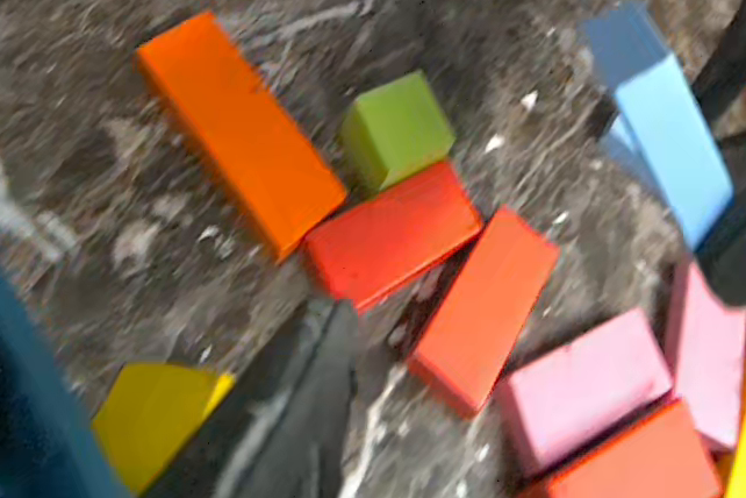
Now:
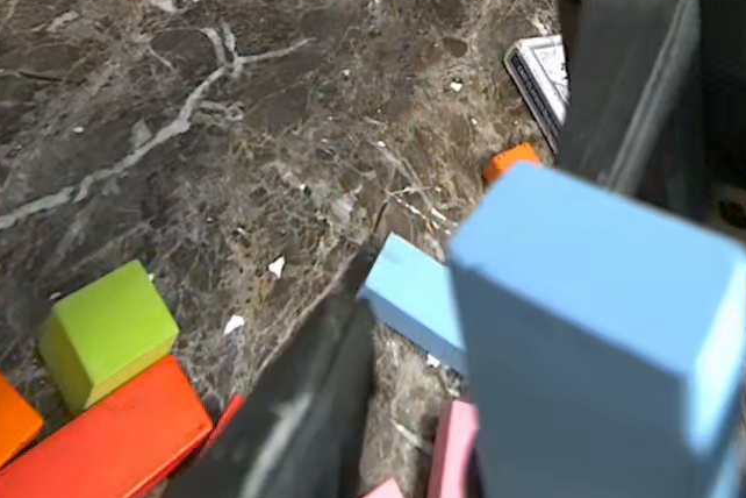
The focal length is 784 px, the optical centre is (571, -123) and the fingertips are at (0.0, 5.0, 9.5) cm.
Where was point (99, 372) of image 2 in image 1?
[391, 164]
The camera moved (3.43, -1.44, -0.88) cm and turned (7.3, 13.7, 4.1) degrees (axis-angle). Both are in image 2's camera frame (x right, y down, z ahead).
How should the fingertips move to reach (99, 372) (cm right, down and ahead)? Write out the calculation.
Match in image 1: (391, 164)
Lens distortion: small
Corrected for the turn = (391, 164) rotated by (-7.3, -13.7, -4.1) degrees = (188, 338)
Parallax in x = 188 − 99 = 89 px
Pixels from centre = 188 − 571 = -383 px
Depth = (focal length × move right − pixels from centre × move ahead) / parallax = (784 × 3.43 − (-383) × (-0.88)) / 89 = (2689.12 − 337.04) / 89 = 2352.08 / 89 = 26.4 cm
Right of the camera ≈ -15.9 cm
Down from the camera ≈ 15.7 cm
From the fingertips = (right, down, depth) − fingertips = (-15.9, 15.7, 26.4) − (0.0, 5.0, 9.5) = (-15.9, 10.7, 16.9) cm
Is that point where the fingertips would close? no
